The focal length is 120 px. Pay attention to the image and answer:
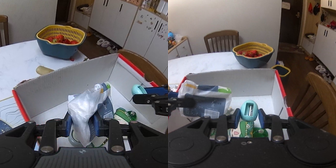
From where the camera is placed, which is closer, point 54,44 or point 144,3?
point 54,44

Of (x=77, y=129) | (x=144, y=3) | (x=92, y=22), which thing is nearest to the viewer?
(x=77, y=129)

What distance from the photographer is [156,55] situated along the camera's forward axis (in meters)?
1.531

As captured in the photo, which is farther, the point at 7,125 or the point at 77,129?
the point at 7,125

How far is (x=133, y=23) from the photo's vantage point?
1641 millimetres

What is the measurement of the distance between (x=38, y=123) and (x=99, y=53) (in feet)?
6.467

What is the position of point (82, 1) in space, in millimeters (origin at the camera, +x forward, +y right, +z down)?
(2521, -18, -2081)

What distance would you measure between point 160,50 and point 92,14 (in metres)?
1.550

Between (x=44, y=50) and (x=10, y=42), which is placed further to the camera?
(x=10, y=42)

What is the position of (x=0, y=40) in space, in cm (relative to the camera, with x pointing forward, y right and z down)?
(85.6, -76.9, -40.3)

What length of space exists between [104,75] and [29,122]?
0.285m

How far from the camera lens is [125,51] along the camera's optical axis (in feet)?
1.857

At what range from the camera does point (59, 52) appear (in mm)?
394

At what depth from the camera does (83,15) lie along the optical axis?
2.471m

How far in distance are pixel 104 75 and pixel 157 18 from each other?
1647 mm

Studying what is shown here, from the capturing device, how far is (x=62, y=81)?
248 millimetres

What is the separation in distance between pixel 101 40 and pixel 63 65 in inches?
80.97

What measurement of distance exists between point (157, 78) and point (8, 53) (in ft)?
2.137

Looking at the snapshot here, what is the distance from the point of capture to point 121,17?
69.12 inches

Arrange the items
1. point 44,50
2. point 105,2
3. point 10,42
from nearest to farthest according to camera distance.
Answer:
point 44,50 → point 10,42 → point 105,2

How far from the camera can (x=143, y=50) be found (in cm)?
167.2

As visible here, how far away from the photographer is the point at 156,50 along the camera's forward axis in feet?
4.899

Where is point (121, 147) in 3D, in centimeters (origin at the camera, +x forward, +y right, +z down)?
(6.0, 2.2, 3.7)
